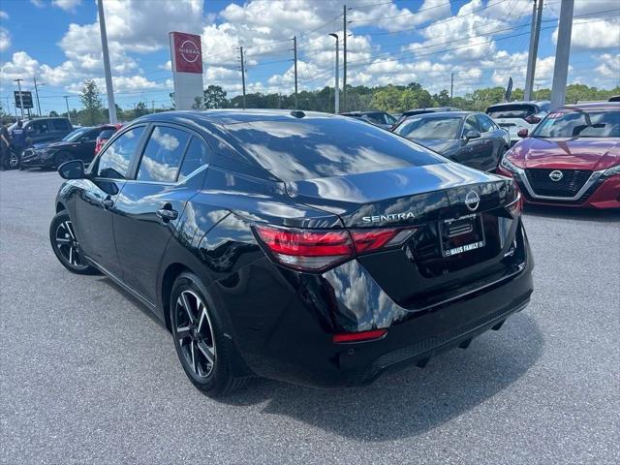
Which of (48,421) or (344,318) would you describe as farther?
(48,421)

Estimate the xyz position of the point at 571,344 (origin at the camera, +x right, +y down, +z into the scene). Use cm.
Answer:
(179, 77, 329)

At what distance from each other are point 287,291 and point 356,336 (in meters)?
0.37

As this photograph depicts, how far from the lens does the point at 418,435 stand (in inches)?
95.8

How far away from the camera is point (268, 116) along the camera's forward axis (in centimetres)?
339

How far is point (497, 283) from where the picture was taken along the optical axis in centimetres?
264

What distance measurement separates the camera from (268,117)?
3.35 m

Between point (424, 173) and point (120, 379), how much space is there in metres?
2.28

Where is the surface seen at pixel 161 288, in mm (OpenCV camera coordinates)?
(-963, 361, 3109)

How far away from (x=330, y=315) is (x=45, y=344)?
2.58m

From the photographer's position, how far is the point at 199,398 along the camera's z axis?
283cm

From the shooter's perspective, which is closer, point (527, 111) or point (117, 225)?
point (117, 225)

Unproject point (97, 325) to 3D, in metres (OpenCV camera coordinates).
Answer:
(-1.73, 0.75, 3.90)

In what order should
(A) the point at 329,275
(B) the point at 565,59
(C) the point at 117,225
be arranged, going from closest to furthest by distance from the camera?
(A) the point at 329,275, (C) the point at 117,225, (B) the point at 565,59

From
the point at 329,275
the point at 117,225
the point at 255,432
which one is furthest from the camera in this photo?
the point at 117,225

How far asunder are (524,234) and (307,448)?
1.80 meters

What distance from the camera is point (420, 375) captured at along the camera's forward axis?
297 cm

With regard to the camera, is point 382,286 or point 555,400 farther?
point 555,400

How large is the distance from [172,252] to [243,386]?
2.92 feet

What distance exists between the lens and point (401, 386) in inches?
113

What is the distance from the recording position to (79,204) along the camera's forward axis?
4.50 metres

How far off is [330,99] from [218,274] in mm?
71045

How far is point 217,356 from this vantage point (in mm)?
2629
